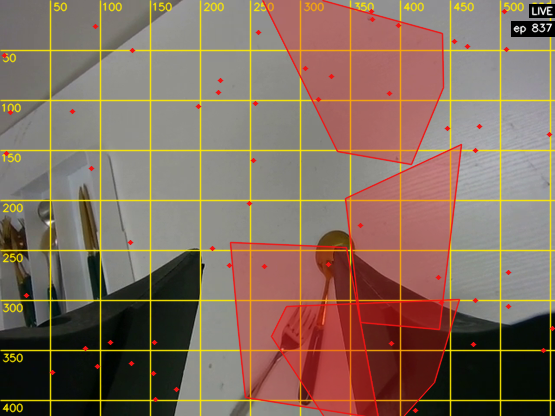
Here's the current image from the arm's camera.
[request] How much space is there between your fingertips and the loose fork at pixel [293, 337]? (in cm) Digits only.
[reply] 25.1
